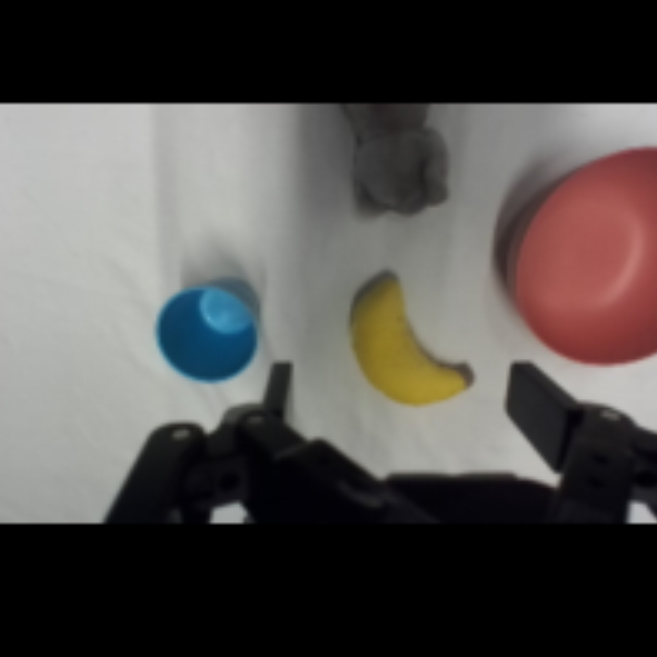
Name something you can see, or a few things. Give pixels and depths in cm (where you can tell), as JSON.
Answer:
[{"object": "blue ring", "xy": [208, 331]}, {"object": "yellow banana", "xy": [401, 345], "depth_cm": 35.9}]

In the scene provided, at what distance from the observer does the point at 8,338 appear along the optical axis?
0.394 meters

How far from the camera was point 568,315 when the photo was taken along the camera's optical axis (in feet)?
1.236

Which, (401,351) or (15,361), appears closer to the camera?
(401,351)

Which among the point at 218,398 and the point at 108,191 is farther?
the point at 218,398

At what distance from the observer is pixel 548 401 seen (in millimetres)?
123

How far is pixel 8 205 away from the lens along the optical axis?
1.160 feet

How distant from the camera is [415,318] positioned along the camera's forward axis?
15.35 inches

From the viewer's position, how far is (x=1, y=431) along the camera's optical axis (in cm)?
42.6

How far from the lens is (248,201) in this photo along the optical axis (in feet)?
1.162

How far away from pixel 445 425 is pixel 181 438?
0.373m

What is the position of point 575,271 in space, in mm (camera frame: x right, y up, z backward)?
(229, 53, -371)

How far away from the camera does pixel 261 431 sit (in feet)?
0.333

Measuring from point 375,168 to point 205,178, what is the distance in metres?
0.149

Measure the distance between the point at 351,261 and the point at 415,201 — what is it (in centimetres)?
8.6

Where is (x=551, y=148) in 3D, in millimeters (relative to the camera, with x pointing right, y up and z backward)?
(194, 157, -345)

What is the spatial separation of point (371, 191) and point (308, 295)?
114 mm
